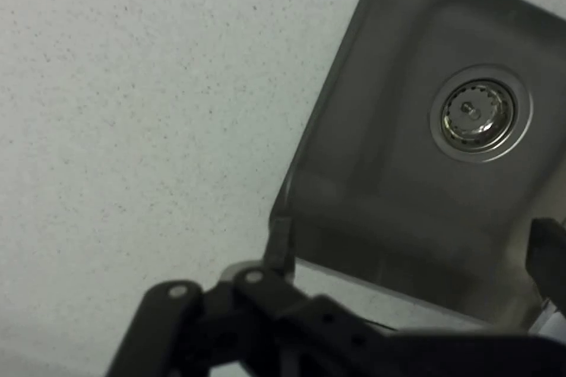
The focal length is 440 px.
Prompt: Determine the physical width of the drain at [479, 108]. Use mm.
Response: 84

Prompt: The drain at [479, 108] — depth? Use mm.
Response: 505

